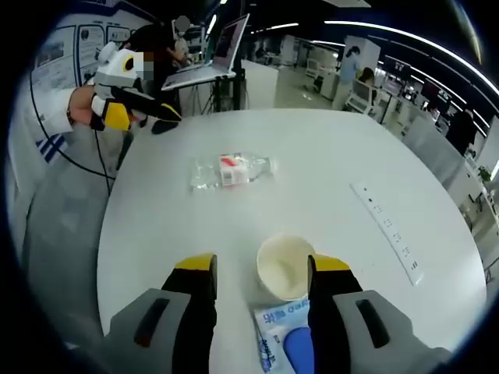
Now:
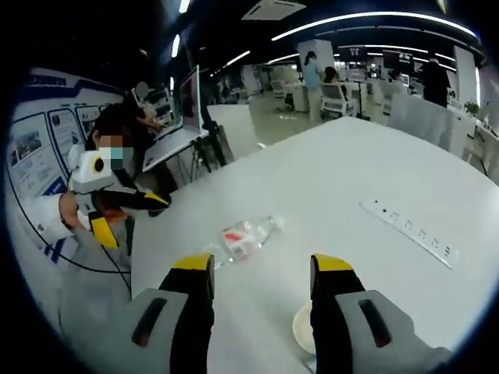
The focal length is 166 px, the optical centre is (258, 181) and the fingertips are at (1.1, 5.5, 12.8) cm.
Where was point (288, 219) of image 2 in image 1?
[281, 168]
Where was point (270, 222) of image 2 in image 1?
[264, 163]
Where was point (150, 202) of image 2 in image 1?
[165, 111]
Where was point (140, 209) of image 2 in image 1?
[152, 115]
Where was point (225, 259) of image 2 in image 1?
[213, 181]
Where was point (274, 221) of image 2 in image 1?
[269, 164]
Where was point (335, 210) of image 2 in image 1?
[327, 180]
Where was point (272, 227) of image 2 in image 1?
[264, 169]
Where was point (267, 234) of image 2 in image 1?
[257, 174]
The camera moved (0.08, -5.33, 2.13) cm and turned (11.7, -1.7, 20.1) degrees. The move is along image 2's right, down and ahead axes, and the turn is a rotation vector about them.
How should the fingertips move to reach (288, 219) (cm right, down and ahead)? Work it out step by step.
In image 1: (281, 168)
Lens distortion: small
Without the rotation = (281, 168) rotated by (-11.7, 1.7, -20.1) degrees = (286, 193)
Shift in y = 193 − 219 = -26 px
Pixels from centre = 193 − 181 = 12 px
Depth = (focal length × move down − pixels from centre × move ahead) / shift = (166 × (-5.33) − 12 × 2.13) / (-26) = (-884.78 − 25.56) / (-26) = -910.34 / (-26) = 35.0 cm
Right of the camera ≈ 6.5 cm
Down from the camera ≈ 8.3 cm
From the fingertips = (right, down, depth) − fingertips = (6.5, 8.3, 35.0) − (1.1, 5.5, 12.8) = (5.4, 2.8, 22.2) cm
If I closed now, would that point be between the fingertips? no
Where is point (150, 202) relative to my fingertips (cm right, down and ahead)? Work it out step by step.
In image 1: (165, 111)
Lens distortion: too large to triangulate
Estimated depth ≈ 23.6 cm
Right of the camera ≈ -18.3 cm
Down from the camera ≈ 3.5 cm
From the fingertips = (right, down, depth) − fingertips = (-18.3, 3.5, 23.6) − (1.1, 5.5, 12.8) = (-19.4, -2.0, 10.8) cm
If I closed now, would that point be between the fingertips? no
